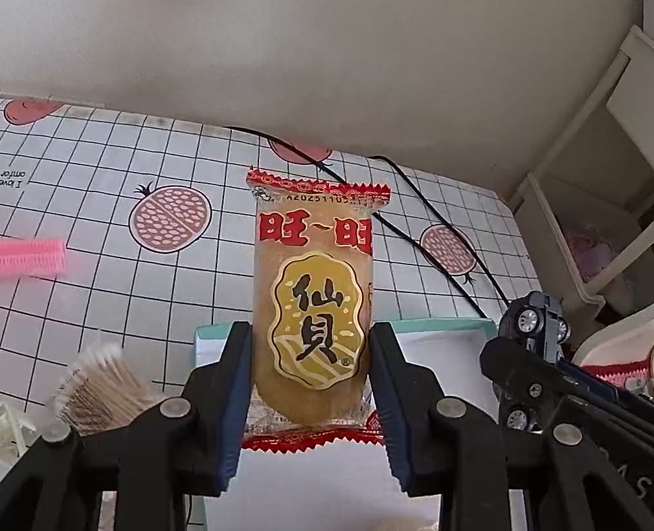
[request] Tell me the distance between the surface at (552,122) and the surface at (412,316). No need to be exact.
[reply] About 37 centimeters
[request] Tell me the distance between the surface at (248,28) and the surface at (40,121). No need to be exact.
[reply] About 24 centimeters
[request] Tell me the distance between the surface at (46,43) and the surface at (544,233). No need to be exact.
[reply] About 68 centimeters
[request] Say the depth of the surface at (248,28). No need to be exact.
[reply] About 36 centimeters
[request] What's the camera-distance offset of the surface at (552,122) beyond the surface at (412,316)? No need to be exact.
[reply] About 14 centimeters
[request] how far away is the surface at (46,43) from the camera in this shot
No need to be exact.
[reply] About 32 centimeters
[request] Guess how far the surface at (40,121) is from the lens. No need to be exact.
[reply] About 30 centimeters
